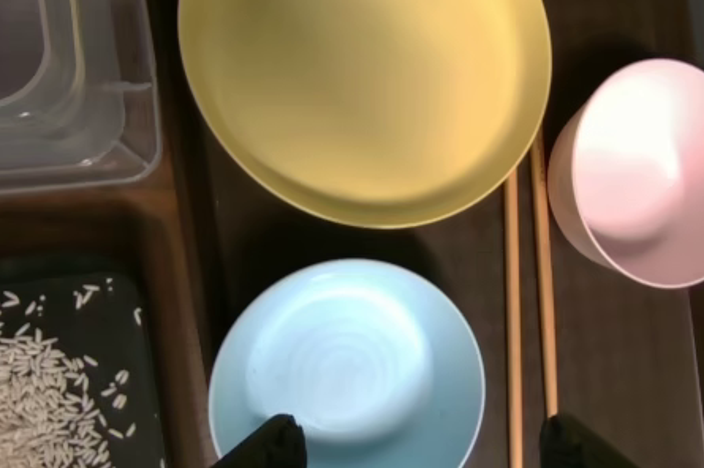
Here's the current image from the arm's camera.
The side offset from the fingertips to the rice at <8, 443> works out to 0.178 metres left.
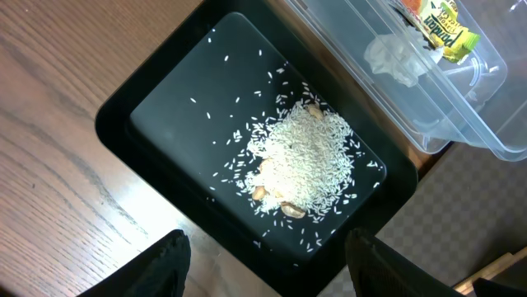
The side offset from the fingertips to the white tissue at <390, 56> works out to 0.113 metres right.
